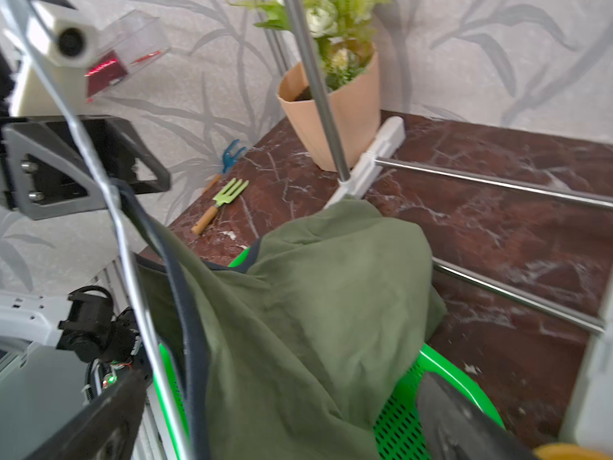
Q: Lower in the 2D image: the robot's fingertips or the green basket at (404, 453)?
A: The green basket at (404, 453)
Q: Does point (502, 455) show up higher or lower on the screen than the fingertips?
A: Lower
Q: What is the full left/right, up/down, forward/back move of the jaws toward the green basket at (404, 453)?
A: Right: 13.8 cm / down: 26.0 cm / forward: 10.8 cm
